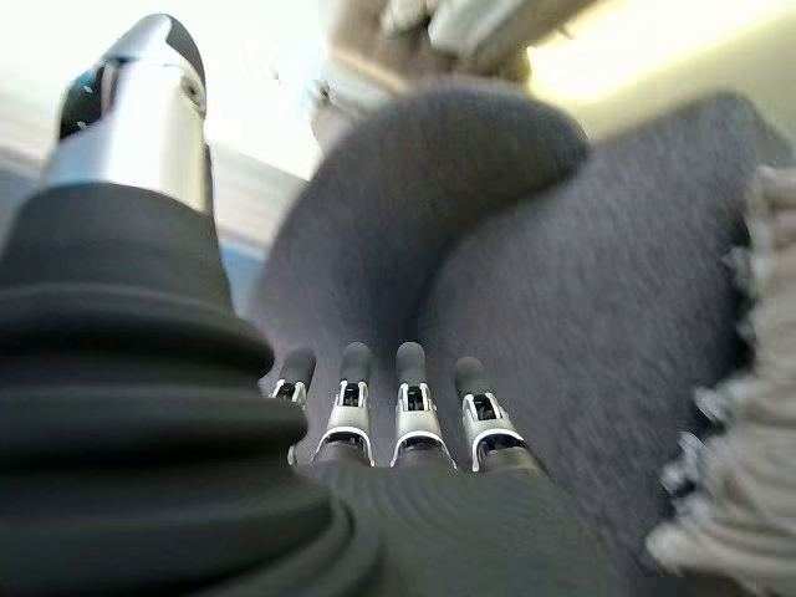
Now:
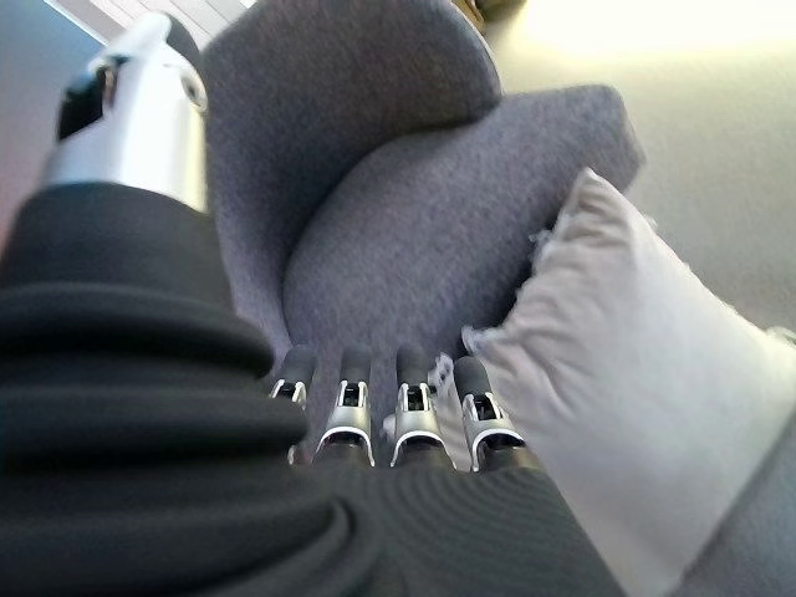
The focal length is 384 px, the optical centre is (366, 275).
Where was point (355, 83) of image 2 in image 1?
[427, 187]
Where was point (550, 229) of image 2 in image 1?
[744, 244]
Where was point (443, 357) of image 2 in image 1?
[691, 440]
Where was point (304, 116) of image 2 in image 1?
[384, 232]
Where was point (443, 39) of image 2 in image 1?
[514, 115]
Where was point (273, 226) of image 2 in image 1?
[382, 343]
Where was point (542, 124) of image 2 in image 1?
[667, 147]
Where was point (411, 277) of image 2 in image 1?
[591, 351]
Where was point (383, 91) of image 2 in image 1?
[458, 183]
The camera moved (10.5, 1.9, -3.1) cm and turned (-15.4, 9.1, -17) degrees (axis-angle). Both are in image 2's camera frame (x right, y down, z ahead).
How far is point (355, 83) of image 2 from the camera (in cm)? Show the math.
Match in image 1: (427, 187)
Lens distortion: small
Without the rotation = (427, 187) rotated by (15.4, -9.1, 17) degrees = (410, 88)
Shift in x = 410 - 355 = 55 px
Pixels from centre = 410 - 366 = 44 px
Depth = (focal length × move right - pixels from centre × move ahead) / shift = (384 × 10.5 - 44 × (-3.1)) / 55 = (4032 - (-136.4)) / 55 = 4168.4 / 55 = 75.8 cm
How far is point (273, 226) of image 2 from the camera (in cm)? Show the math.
Match in image 1: (382, 343)
Lens distortion: small
Without the rotation = (382, 343) rotated by (15.4, -9.1, 17) degrees = (316, 233)
Shift in x = 316 - 273 = 43 px
Pixels from centre = 316 - 366 = -50 px
Depth = (focal length × move right - pixels from centre × move ahead) / shift = (384 × 10.5 - (-50) × (-3.1)) / 43 = (4032 - 155) / 43 = 3877 / 43 = 90.2 cm
